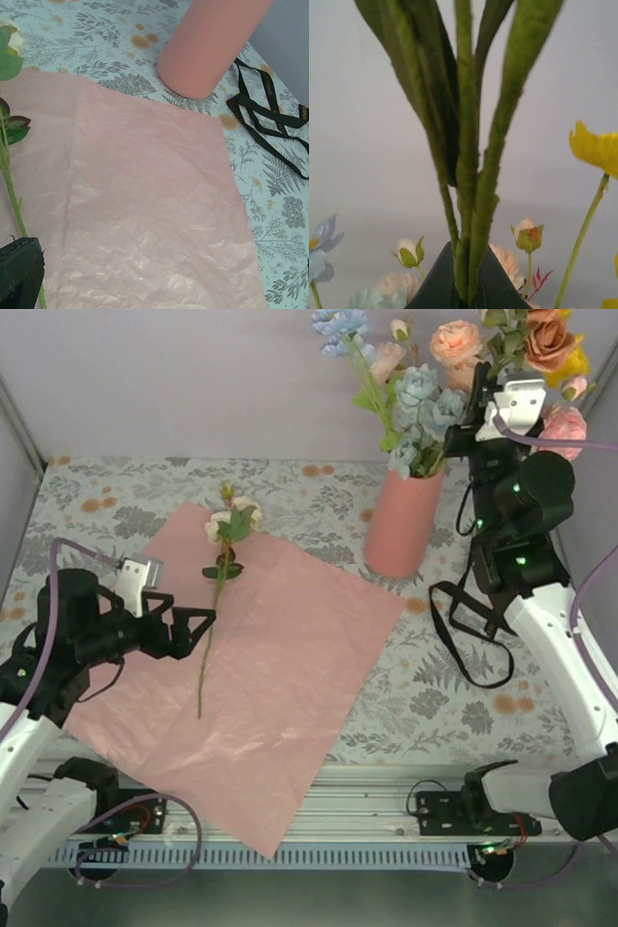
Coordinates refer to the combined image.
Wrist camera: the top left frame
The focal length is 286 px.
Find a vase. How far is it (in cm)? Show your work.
Location: (212, 40)
Opposite edges: (184, 14), (239, 51)
Size in pixels = √((239 − 184)² + (51 − 14)²) = 66 px
Actual size ≈ 10.9 cm
Depth = focal length × actual size ÷ size in pixels = 286 × 10.9 ÷ 66 = 47.2 cm
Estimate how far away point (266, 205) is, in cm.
48.1
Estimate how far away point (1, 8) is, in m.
0.463
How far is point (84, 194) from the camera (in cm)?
35.1
